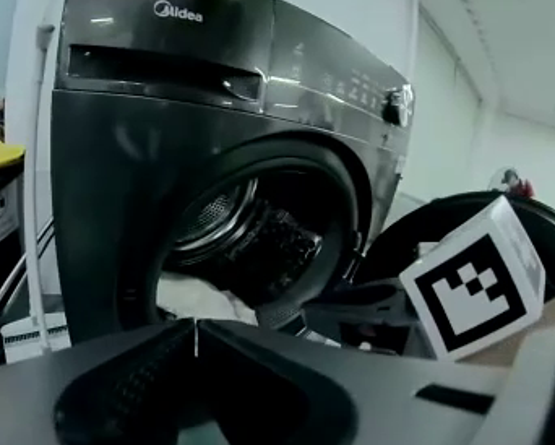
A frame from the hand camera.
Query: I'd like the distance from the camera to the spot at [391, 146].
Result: 0.440 m.
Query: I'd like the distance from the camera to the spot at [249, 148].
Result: 0.265 m.
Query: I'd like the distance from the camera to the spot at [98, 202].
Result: 0.188 m.
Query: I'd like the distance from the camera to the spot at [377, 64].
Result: 0.342 m.
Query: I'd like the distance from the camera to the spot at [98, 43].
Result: 0.134 m.
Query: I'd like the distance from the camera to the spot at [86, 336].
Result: 0.244 m.
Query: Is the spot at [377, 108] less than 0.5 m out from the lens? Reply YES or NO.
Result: YES.
